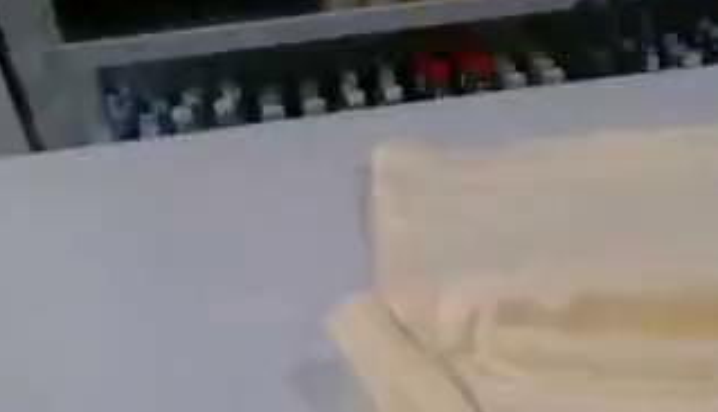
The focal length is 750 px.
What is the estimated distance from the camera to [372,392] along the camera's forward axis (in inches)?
10.54

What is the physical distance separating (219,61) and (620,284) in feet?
4.280

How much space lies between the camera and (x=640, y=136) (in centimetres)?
44.7

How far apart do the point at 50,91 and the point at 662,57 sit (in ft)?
3.581

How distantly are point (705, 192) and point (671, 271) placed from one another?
3.53 inches

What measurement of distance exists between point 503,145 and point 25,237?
28.4 cm

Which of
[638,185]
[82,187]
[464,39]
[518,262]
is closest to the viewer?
[518,262]

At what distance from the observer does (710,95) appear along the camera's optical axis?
511 millimetres

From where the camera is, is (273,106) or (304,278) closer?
(304,278)

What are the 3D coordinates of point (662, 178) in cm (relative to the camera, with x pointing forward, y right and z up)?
(39.6, 16.6, 1.5)

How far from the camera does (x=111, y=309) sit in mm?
348

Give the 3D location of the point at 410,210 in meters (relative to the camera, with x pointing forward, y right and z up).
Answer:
(0.394, 0.028, -0.003)

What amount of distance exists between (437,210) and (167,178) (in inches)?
7.44

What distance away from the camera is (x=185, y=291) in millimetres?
355

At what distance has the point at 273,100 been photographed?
1.407 m

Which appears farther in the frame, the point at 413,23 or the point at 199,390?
the point at 413,23

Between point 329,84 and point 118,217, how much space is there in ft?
3.442

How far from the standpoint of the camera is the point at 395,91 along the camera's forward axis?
1365 mm

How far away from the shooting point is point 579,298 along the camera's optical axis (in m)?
0.297

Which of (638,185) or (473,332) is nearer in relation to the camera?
(473,332)

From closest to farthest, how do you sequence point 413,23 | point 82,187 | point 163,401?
1. point 163,401
2. point 82,187
3. point 413,23

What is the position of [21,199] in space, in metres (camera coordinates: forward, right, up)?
(0.484, -0.208, 0.002)

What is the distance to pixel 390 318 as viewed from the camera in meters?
0.308
